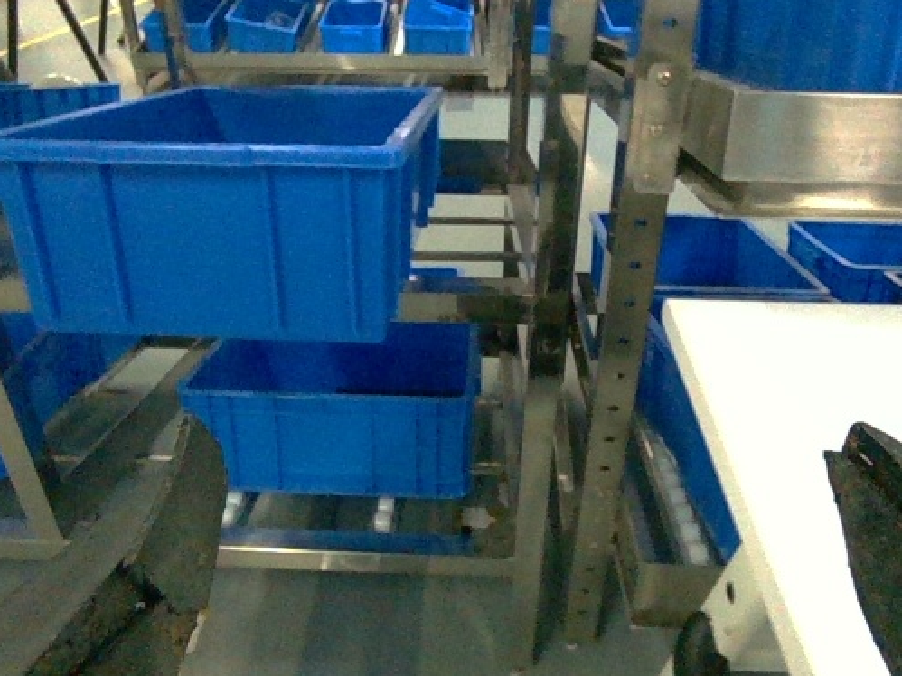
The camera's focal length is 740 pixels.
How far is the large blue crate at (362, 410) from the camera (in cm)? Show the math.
Physical size ≈ 38.6 cm
Edge pixels: (190, 410), (472, 410)
Size in the image = 472 − 190 = 282 px
Depth = focal length × physical size ÷ size in the image = 740 × 38.6 ÷ 282 = 101.3 cm
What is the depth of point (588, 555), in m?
1.006
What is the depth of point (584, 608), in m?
1.069
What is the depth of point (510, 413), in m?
1.302
